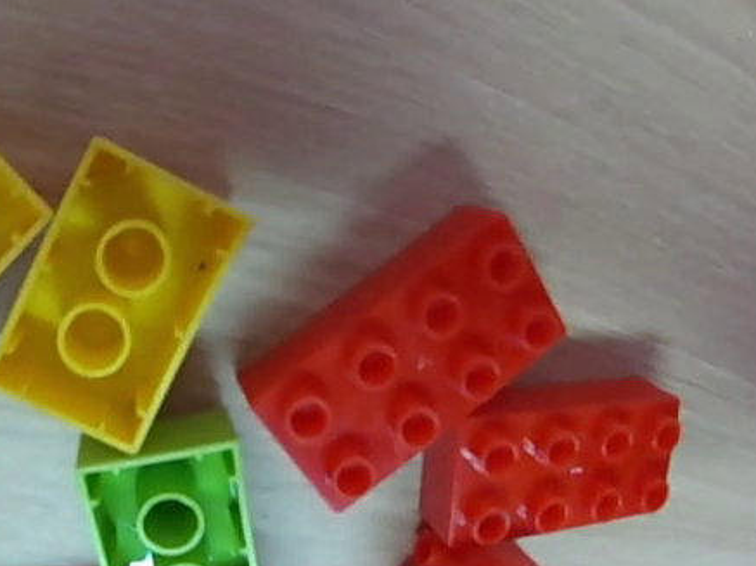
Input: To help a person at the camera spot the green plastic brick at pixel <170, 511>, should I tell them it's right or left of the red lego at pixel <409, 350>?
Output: left
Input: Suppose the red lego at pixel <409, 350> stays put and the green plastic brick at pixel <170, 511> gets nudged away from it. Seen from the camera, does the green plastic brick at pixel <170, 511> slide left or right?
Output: left
